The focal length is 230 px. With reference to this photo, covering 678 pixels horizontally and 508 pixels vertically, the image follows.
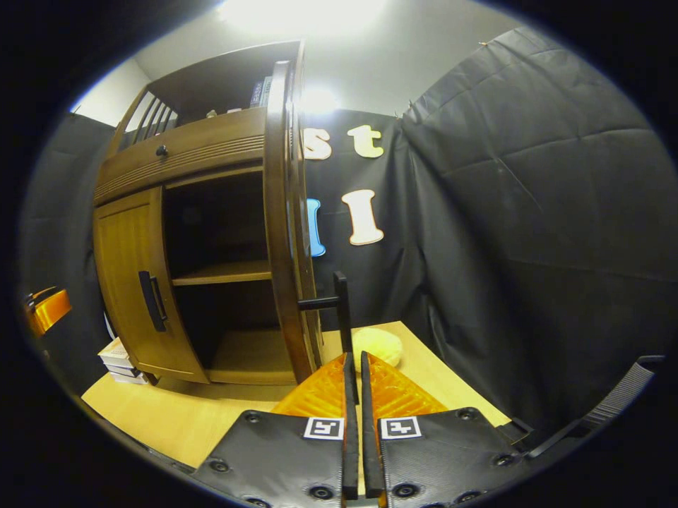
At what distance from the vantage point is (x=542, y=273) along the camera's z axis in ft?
1.478

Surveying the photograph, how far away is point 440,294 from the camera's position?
0.963 metres

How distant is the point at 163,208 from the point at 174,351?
36.8 cm

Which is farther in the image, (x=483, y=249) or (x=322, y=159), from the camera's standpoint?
(x=322, y=159)

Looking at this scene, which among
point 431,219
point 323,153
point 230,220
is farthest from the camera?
point 323,153

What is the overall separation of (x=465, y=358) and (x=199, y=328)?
1.027 metres

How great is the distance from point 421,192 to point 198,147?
1024 millimetres

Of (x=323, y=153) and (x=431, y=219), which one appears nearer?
(x=431, y=219)

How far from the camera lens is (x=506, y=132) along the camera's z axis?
1.577ft

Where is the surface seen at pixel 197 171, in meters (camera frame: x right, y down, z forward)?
(-0.283, -0.185, 0.360)

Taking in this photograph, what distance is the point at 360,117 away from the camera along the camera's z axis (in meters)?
1.283

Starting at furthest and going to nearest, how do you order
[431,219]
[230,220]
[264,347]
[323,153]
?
[323,153] → [431,219] → [230,220] → [264,347]

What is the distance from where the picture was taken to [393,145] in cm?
127.3

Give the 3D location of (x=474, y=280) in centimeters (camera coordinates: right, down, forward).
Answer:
(53.6, 11.8, 78.3)

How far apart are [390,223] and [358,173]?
388 mm

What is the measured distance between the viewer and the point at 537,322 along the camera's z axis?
46.5 cm

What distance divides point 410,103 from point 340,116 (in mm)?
482

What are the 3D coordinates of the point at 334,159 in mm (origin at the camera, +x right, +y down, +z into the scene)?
(-35, -647, 1258)

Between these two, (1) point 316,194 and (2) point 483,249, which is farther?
(1) point 316,194

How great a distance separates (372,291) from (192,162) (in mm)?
1127

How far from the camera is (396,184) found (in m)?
1.253

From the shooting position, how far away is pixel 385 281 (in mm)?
1262

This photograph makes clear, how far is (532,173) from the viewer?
433 millimetres
